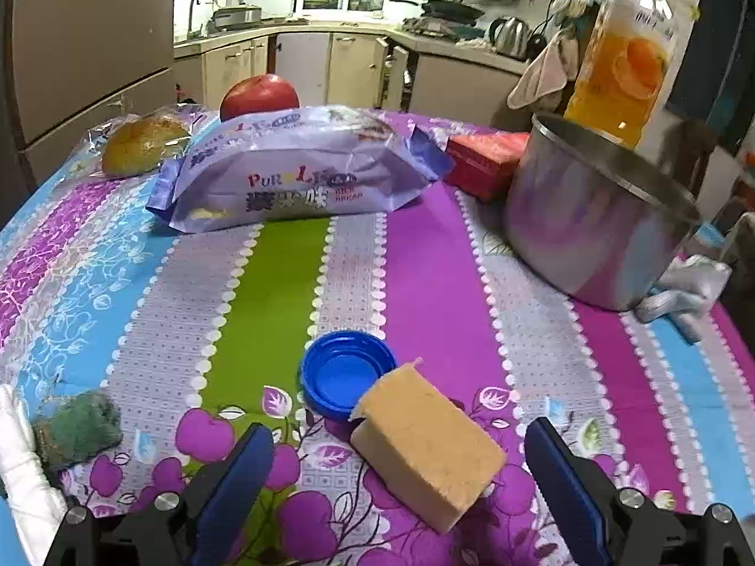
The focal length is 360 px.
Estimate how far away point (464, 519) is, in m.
0.12
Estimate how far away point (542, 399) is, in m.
0.16
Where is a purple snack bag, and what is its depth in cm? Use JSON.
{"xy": [292, 177], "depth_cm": 19.3}
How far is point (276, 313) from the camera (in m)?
0.17
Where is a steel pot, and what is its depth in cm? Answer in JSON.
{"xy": [590, 229], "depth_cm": 18.3}
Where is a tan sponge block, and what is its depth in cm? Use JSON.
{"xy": [426, 451], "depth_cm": 10.6}
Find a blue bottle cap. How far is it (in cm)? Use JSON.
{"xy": [346, 371], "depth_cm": 15.2}
